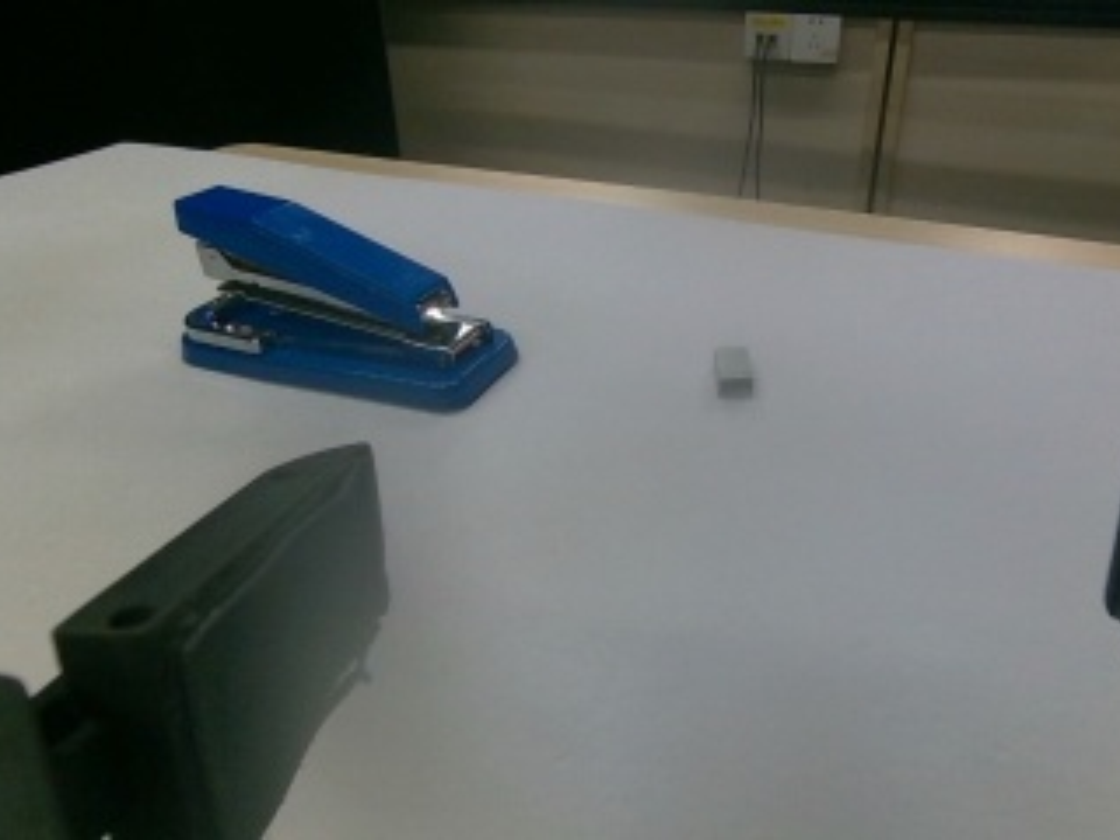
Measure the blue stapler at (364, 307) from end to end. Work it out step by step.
True size ≈ 12.6 cm
Opposite edges: (208, 276), (510, 336)
Apparent size = √((510 - 208)² + (336 - 276)²) = 308 px
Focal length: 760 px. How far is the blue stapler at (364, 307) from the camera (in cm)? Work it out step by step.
Distance = focal length × true size / apparent size = 760 × 12.6 / 308 = 31.1 cm
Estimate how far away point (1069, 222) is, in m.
1.39
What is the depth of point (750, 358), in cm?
30.4
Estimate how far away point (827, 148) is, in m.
1.44
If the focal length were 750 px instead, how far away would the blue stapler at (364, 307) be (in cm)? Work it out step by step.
Distance = focal length × true size / apparent size = 750 × 12.6 / 308 = 30.7 cm
